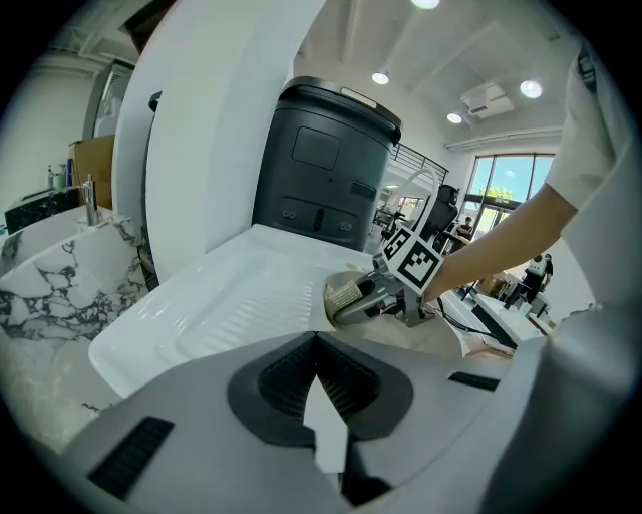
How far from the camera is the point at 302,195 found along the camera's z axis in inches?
20.29

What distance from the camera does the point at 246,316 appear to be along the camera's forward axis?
21.4 centimetres

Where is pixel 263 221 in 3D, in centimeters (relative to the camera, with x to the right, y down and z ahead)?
(-20.4, -12.9, 53.9)

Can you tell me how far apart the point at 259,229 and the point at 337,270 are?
26.1 cm

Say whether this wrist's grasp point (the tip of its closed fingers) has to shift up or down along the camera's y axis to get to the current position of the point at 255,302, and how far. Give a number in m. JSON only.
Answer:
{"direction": "down", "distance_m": 0.029}

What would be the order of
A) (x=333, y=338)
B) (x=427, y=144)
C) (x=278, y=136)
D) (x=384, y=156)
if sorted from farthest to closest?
(x=427, y=144) → (x=384, y=156) → (x=278, y=136) → (x=333, y=338)

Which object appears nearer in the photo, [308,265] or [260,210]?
[308,265]

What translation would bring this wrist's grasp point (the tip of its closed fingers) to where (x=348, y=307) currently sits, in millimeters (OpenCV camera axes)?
(44, 35, 137)

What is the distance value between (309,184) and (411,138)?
6824 mm

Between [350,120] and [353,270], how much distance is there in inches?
20.33

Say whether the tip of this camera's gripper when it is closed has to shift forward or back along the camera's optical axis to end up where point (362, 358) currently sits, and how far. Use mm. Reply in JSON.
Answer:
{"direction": "back", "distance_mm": 46}

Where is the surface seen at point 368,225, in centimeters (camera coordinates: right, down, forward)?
(22.2, -13.3, 63.7)

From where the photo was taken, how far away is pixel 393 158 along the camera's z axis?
499.9 cm

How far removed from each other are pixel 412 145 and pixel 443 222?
18.524 ft

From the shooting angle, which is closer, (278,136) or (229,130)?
(229,130)

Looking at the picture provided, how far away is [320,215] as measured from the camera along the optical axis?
55.8cm

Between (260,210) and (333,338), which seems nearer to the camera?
(333,338)

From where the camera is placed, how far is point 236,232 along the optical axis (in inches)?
15.70

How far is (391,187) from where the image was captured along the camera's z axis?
541.2 centimetres

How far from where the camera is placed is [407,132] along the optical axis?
4270mm

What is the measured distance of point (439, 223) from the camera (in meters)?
1.28

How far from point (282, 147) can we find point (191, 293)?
0.50 metres

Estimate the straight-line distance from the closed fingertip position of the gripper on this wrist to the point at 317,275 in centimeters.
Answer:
24.9

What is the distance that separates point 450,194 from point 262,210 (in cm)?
158.3

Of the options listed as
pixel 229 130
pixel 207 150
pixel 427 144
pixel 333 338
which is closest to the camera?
pixel 333 338

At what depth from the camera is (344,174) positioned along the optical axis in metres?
0.51

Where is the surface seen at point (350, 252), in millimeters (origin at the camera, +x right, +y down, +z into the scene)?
(105, -10, 479)
